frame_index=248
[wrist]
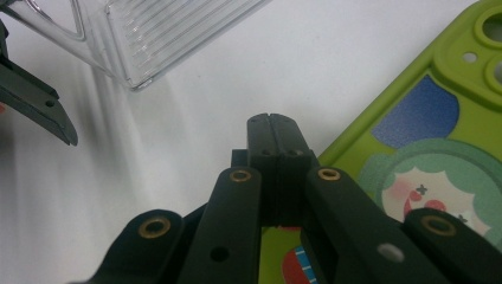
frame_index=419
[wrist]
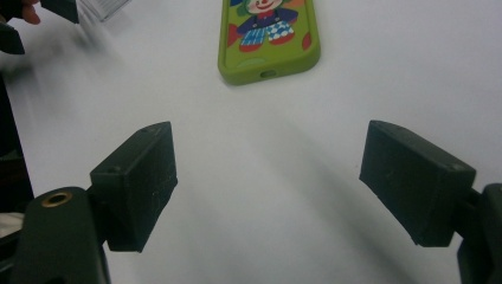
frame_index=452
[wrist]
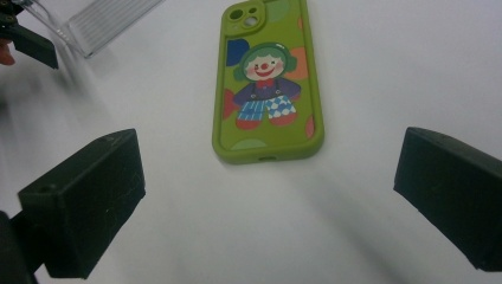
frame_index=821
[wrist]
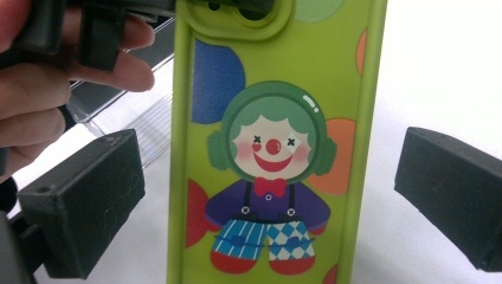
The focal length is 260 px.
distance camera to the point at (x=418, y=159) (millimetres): 91
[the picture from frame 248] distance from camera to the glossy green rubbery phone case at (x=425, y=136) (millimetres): 89
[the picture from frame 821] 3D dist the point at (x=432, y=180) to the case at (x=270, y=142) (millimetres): 57
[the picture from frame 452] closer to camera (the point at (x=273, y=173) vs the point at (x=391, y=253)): point at (x=391, y=253)
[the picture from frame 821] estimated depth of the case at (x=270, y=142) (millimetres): 83
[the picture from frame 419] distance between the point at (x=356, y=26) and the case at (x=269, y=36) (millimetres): 63
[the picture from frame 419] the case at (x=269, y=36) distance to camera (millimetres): 192
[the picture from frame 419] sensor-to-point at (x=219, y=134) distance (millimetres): 181
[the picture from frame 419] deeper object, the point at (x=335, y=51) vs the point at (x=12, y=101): point at (x=12, y=101)
